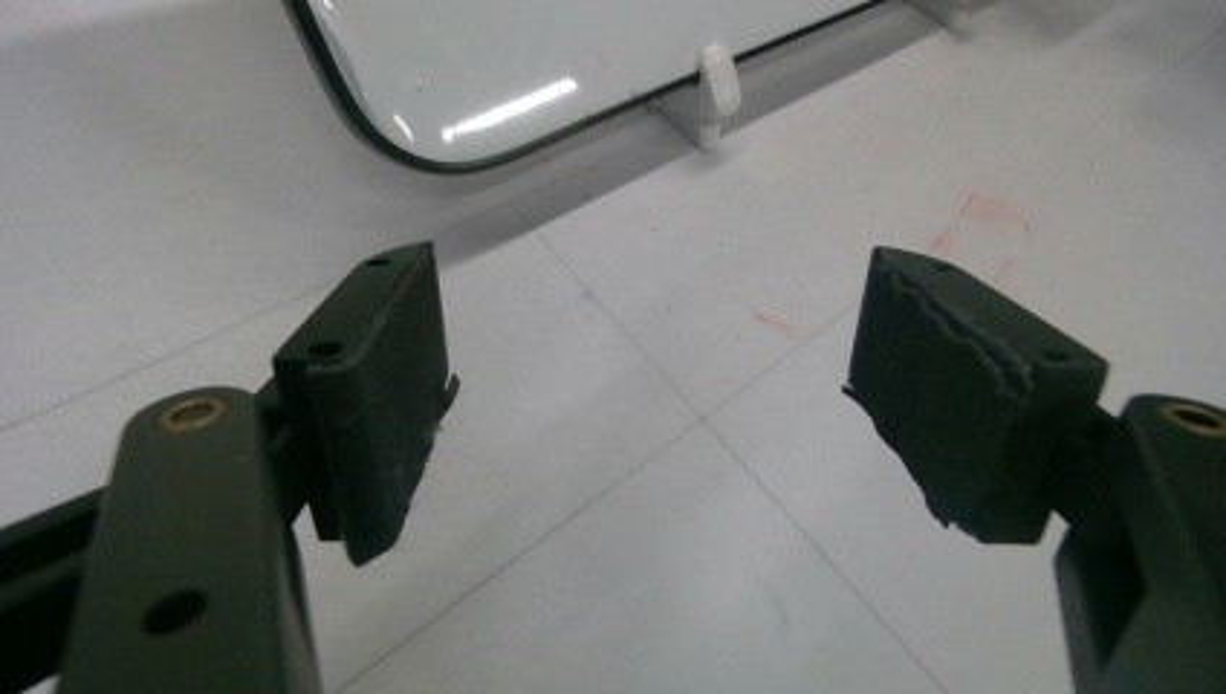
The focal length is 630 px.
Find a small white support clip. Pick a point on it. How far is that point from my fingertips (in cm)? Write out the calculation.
Where the fingertips would meet: pixel (640, 320), depth ≈ 10.8 cm
Small white support clip: pixel (695, 108), depth ≈ 21.7 cm
Forward = object depth - fingertip depth = 21.7 - 10.8 = 10.9 cm
Right of the fingertips ≈ 2.4 cm
Down from the fingertips ≈ -7.8 cm
Total distance = √(forward² + right² + down²) = √(10.9² + 2.4² + (-7.8)²) = 13.6 cm
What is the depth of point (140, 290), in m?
0.166
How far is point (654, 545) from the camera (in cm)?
15.2
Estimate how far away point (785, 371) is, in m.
0.184
